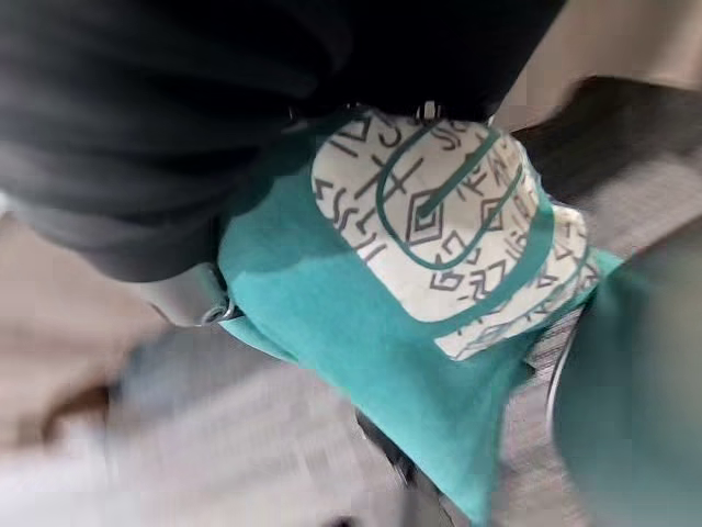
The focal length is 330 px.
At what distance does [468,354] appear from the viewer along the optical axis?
0.089 metres

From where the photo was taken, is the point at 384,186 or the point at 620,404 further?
the point at 620,404

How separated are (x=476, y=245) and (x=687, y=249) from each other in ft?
0.307

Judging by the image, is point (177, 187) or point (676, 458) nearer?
point (177, 187)

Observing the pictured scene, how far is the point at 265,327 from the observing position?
0.085 m

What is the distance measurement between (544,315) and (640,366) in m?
0.062

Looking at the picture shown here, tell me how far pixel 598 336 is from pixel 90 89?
178 millimetres

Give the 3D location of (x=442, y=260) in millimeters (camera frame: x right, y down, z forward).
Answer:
(27, -4, 88)

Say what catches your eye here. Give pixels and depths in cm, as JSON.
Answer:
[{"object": "teal printed cotton garment", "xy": [361, 361], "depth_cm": 8.2}]

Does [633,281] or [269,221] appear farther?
[633,281]

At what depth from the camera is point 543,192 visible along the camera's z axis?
0.092 m

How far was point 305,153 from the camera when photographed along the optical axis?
0.076 metres

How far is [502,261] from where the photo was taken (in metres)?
0.090

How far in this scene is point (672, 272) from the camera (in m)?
0.122

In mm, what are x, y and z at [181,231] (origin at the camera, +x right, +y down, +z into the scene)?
(-34, -10, 70)

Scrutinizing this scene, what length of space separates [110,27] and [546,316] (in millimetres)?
115

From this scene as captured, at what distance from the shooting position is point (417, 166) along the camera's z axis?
0.274 ft

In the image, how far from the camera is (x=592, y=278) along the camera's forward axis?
10.2 cm
